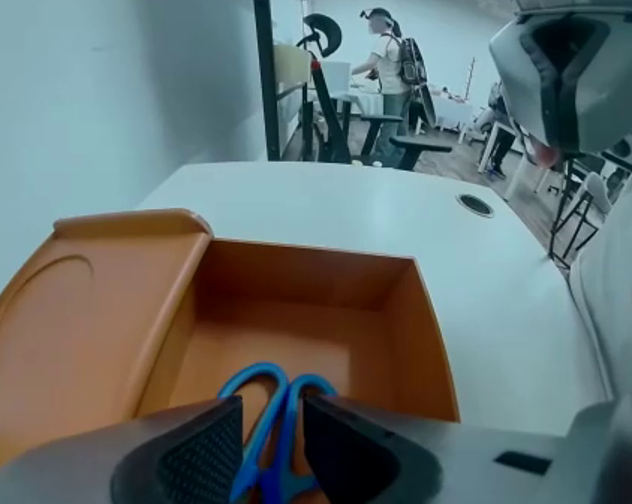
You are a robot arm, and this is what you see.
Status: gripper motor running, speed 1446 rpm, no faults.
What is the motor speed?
1446 rpm
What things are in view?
An open box with its lid, a pair of scissors, chairs and a person wearing a backpack are in view.
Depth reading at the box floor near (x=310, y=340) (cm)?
Roughly 14.0 cm.
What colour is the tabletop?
White
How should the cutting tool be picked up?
Grip it by the handles and keep the blades pointing away from people.
